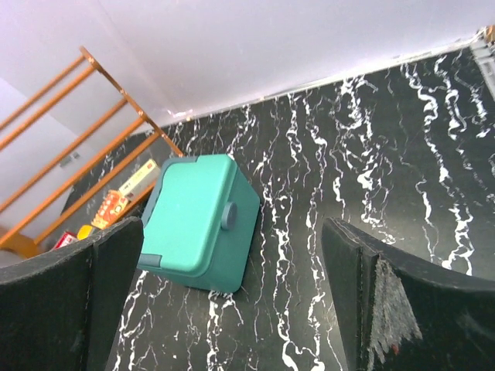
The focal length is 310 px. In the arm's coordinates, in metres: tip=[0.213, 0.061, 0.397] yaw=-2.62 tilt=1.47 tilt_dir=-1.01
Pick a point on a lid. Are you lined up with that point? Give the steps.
Lid: at (182, 227)
Where the gripper would land if lowered vertically: (349, 330)
Gap right in the image ~ -0.205 m
Gap up in the image ~ 0.145 m
Image right, in the arm's axes = (cos(yaw), sin(yaw)) = (cos(-2.62), sin(-2.62)) = (-0.867, -0.498)
Image up, in the arm's axes = (-sin(yaw), cos(yaw)) = (0.498, -0.867)
Move = gap right * image right + gap up * image up = -0.205 * (-0.867, -0.498) + 0.145 * (0.498, -0.867) = (0.250, -0.024) m
New position = tip + move = (0.213, 0.061) + (0.250, -0.024) = (0.463, 0.037) m
Length of the move = sqrt(0.250**2 + (-0.024)**2) = 0.251 m
Lined up (within 0.02 m)? 0.251 >= 0.02, so no
